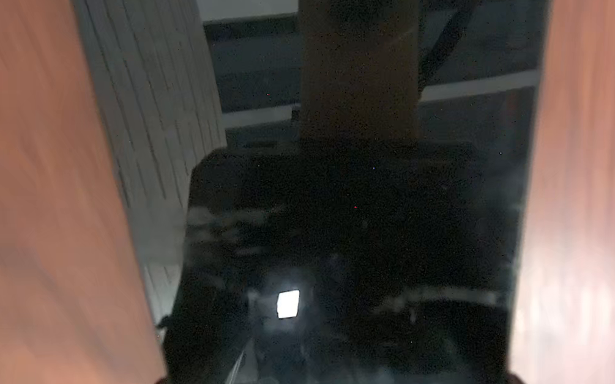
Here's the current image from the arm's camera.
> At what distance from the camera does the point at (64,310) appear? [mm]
108
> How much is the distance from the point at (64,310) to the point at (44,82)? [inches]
2.1
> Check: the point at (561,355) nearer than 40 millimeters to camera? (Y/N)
N
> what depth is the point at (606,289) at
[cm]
8.7
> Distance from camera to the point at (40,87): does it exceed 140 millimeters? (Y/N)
N
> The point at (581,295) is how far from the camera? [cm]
8.8
